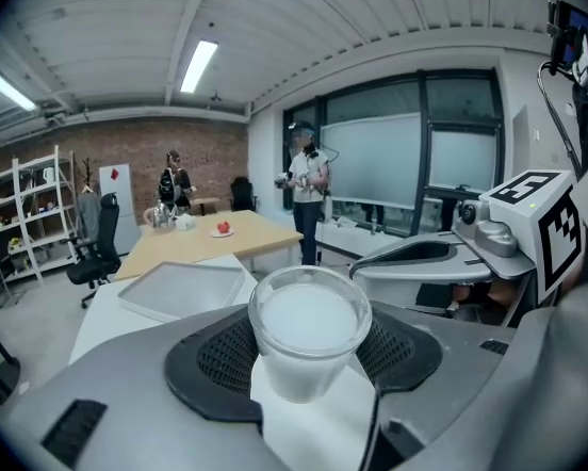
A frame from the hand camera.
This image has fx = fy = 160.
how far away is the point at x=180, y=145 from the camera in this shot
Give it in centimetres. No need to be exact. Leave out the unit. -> 270
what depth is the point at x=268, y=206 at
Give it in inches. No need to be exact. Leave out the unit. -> 139
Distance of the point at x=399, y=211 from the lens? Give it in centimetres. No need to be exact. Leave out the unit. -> 189
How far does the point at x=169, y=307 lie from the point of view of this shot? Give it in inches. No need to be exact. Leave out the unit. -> 15
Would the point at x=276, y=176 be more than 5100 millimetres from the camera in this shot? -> no
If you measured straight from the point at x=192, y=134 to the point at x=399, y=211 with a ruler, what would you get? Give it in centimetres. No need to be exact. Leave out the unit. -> 414
